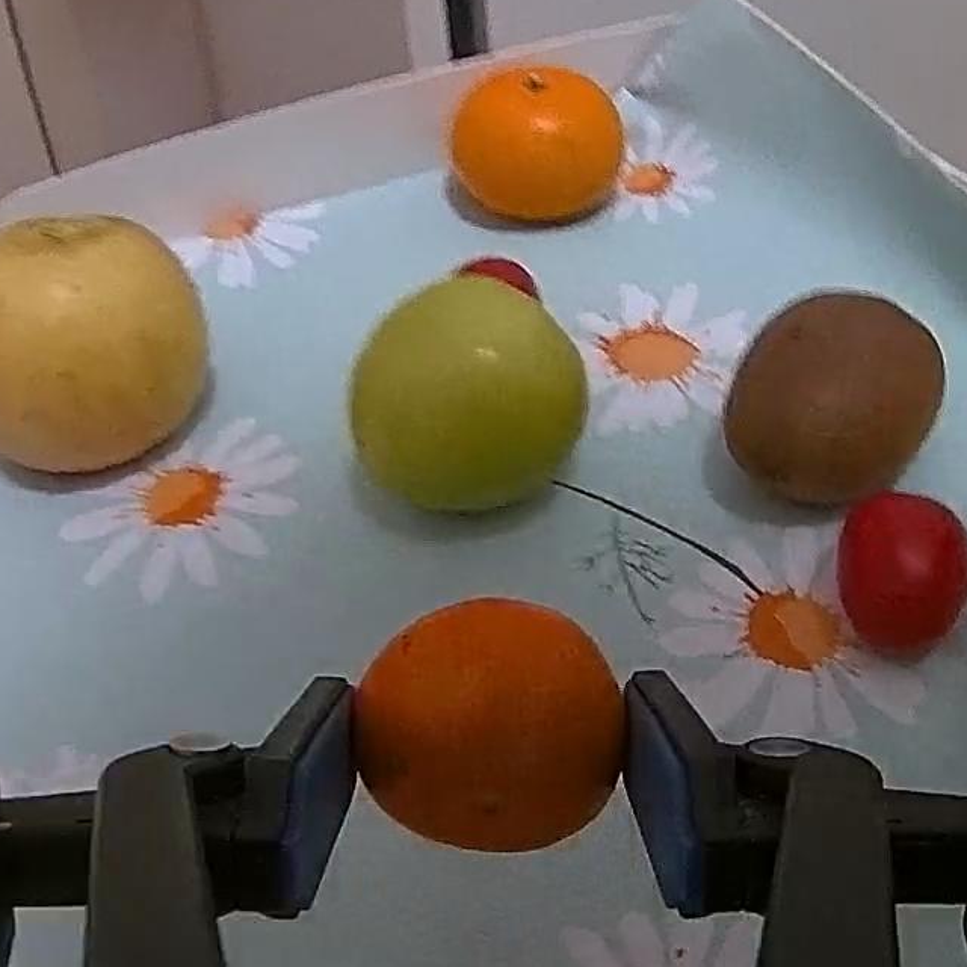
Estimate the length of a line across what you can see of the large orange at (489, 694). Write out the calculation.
Real span ≈ 3.2 cm
Edges: (489, 599), (489, 849)
Span in pixels = 849 - 599 = 250 px
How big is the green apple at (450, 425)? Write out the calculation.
Real span ≈ 5.4 cm
Edges: (408, 501), (526, 295)
Span in pixels = √((526 - 408)² + (501 - 295)²) = 237 px
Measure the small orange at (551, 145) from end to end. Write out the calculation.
Real span ≈ 5.8 cm
Edges: (449, 145), (624, 145)
Span in pixels = 624 - 449 = 175 px
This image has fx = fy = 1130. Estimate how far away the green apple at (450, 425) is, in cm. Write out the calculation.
Depth = focal length × real span / span in pixels = 1130 × 5.4 / 237 = 25.7 cm
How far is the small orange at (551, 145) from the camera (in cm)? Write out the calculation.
Depth = focal length × real span / span in pixels = 1130 × 5.8 / 175 = 37.5 cm
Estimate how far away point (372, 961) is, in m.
0.19
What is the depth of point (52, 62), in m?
1.13
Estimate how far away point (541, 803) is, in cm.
13.2
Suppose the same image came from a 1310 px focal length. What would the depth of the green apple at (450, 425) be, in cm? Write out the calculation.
Depth = focal length × real span / span in pixels = 1310 × 5.4 / 237 = 29.8 cm
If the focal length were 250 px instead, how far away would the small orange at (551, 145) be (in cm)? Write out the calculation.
Depth = focal length × real span / span in pixels = 250 × 5.8 / 175 = 8.3 cm
